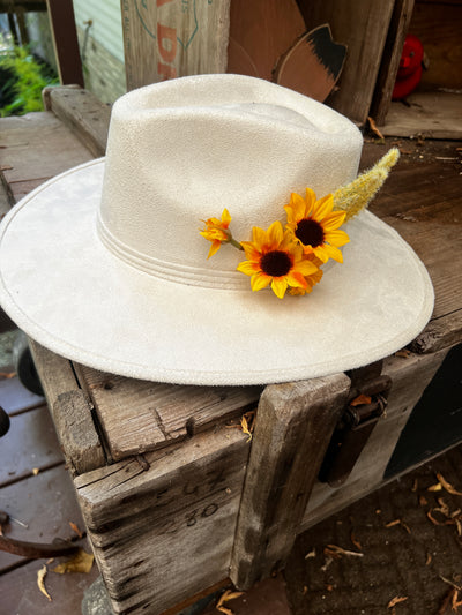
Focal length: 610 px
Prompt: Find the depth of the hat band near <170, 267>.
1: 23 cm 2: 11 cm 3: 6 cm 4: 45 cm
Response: 4

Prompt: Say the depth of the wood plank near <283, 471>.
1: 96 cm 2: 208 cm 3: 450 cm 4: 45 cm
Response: 4

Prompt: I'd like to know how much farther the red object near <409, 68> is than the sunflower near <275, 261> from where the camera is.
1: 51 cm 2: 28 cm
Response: 1

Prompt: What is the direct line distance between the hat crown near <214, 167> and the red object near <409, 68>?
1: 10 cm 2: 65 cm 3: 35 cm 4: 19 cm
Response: 2

